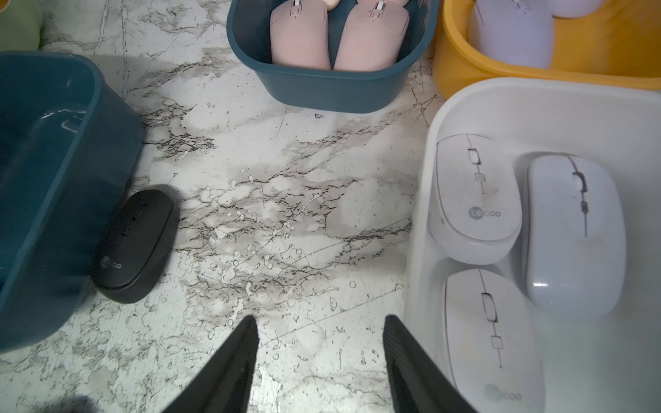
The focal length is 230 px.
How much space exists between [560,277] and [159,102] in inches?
15.96

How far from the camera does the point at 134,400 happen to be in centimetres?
20.0

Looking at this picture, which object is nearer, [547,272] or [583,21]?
[547,272]

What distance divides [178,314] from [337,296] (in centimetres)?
14.7

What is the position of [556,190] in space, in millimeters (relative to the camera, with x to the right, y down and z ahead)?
(174, -8, 172)

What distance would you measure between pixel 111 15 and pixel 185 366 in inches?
16.97

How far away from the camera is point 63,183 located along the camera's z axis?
17.5cm

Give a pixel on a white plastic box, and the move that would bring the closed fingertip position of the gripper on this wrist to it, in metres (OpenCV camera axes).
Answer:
[518, 100], offset (0.134, -0.116, 0.064)

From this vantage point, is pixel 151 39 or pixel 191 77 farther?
pixel 151 39

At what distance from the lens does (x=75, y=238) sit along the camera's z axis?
193mm

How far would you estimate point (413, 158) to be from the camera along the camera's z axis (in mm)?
216

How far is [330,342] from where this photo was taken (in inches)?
7.51

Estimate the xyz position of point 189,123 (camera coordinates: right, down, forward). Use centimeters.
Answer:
(-15.0, -8.2, 25.9)

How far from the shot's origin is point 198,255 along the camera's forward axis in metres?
0.222

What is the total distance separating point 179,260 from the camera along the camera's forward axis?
0.224m

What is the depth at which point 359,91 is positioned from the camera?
0.604 ft

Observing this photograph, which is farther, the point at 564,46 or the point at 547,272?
the point at 564,46

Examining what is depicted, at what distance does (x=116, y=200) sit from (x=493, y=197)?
1.094ft
